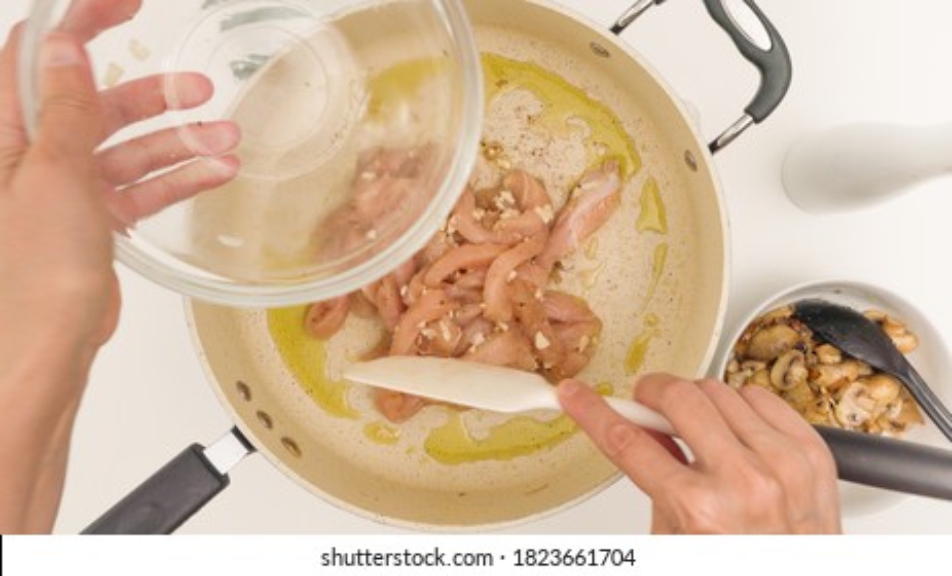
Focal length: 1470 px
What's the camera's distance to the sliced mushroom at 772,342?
82.1 centimetres
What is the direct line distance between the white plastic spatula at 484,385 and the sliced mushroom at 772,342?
17.4 centimetres
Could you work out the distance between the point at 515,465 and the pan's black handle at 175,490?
20.9 centimetres
